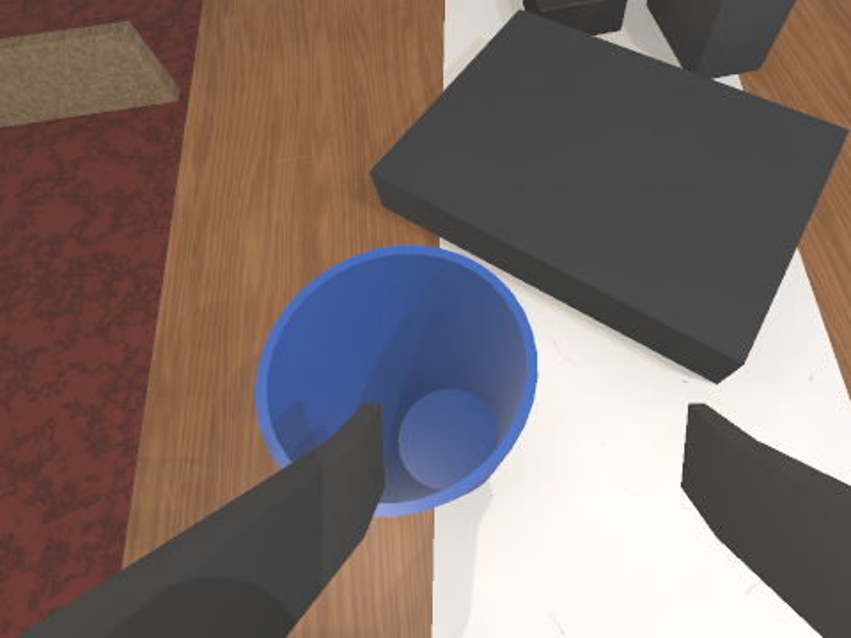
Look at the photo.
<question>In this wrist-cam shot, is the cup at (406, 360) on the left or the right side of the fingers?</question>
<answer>The cup at (406, 360) lies to the gripper's left.</answer>
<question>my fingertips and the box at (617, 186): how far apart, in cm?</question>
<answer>Measured from the fingertips, the box at (617, 186) is 17.4 cm away.</answer>
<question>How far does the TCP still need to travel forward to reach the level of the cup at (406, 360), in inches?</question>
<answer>Along where the gripper points, the separation between its tips and the cup at (406, 360) is 3.3 in.</answer>
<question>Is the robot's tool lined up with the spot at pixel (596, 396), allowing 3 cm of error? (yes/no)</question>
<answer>no</answer>
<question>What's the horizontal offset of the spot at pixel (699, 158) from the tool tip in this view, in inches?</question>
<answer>Taken left-right from the claw, the spot at pixel (699, 158) is located 3.9 in right.</answer>
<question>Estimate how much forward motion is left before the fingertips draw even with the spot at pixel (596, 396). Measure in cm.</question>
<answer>The approach-axis offset between the TCP and the spot at pixel (596, 396) is 11.5 cm.</answer>
